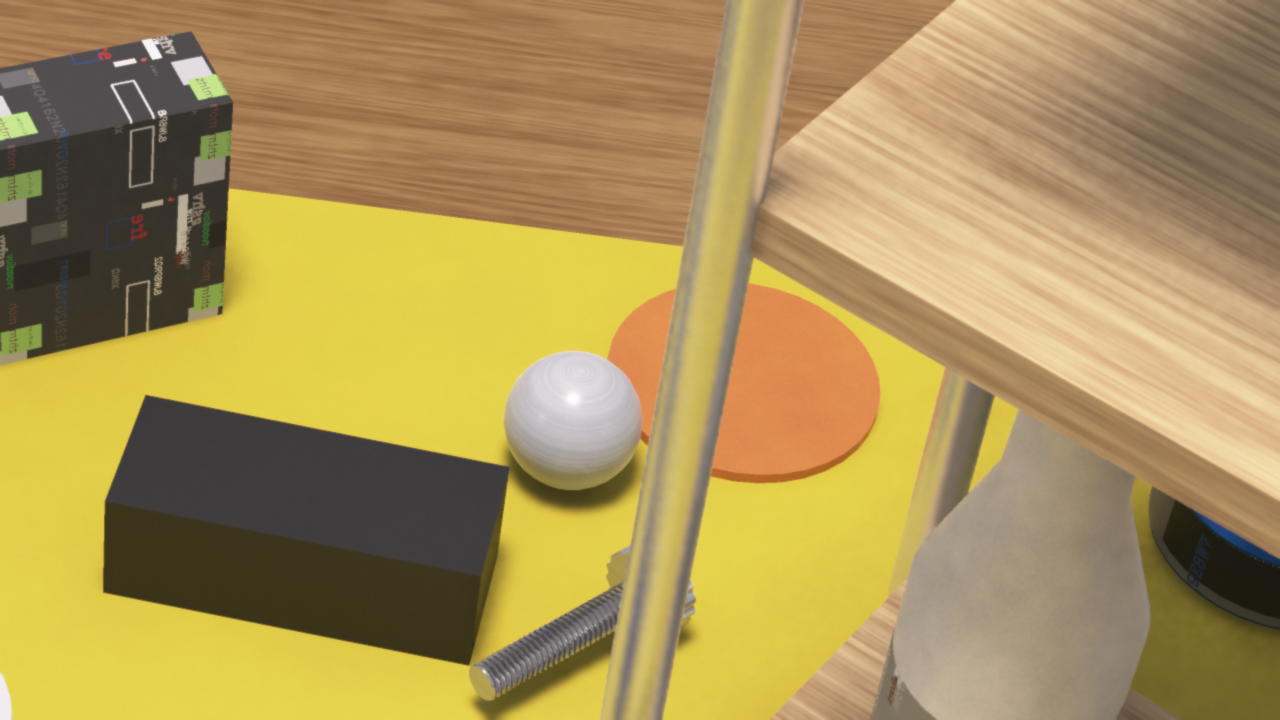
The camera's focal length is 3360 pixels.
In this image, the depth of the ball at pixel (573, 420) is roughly 101.4 cm.
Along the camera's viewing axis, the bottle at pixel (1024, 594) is 79.3 cm out.
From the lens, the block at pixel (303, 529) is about 96.4 cm away.
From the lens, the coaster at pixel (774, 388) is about 108.2 cm away.
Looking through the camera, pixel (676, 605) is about 82.3 cm away.
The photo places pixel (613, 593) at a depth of 98.8 cm.
